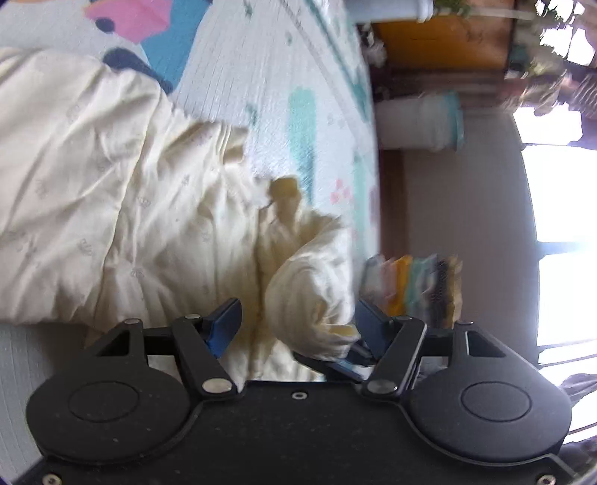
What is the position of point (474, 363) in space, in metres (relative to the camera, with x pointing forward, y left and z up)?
(0.063, -0.050, -0.034)

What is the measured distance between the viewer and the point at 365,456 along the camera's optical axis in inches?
1.59

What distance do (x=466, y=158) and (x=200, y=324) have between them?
1811 millimetres

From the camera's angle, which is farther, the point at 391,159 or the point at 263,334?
the point at 391,159

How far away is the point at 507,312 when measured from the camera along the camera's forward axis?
1.231 metres

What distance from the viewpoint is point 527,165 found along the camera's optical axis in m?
1.276

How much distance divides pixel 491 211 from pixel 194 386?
1.747 m

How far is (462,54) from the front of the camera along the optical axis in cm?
126.5

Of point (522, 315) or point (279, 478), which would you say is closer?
point (279, 478)

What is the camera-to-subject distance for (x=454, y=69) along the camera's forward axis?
143.7cm

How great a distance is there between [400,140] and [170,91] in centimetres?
143.2

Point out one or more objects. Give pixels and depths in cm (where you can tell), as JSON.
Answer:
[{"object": "bright window", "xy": [560, 194]}, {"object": "white bucket", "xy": [417, 121], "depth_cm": 126.2}, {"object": "garment", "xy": [111, 194]}, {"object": "pale wall", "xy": [466, 208], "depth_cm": 141.6}]

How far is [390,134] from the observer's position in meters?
1.365

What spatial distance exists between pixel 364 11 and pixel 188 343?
1.332 meters

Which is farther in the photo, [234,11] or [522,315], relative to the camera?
[522,315]

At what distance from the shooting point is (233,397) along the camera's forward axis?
0.189 feet

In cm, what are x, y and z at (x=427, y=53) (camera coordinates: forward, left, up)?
(134.7, -82.5, 124.1)

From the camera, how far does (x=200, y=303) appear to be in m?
0.158
